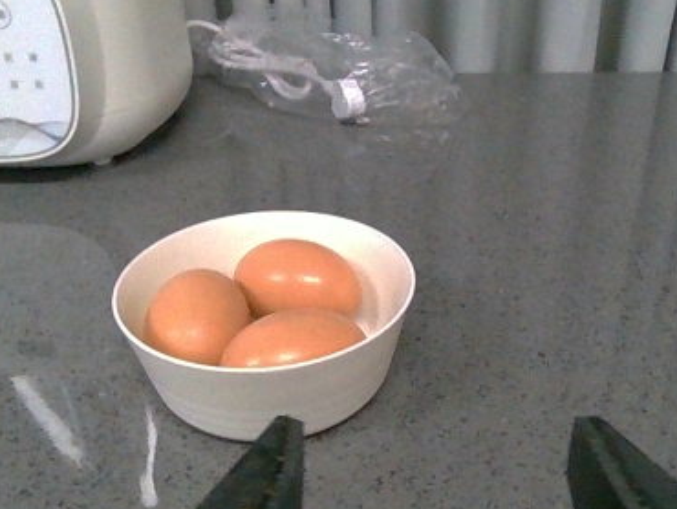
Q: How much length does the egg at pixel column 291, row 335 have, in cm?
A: 4.9 cm
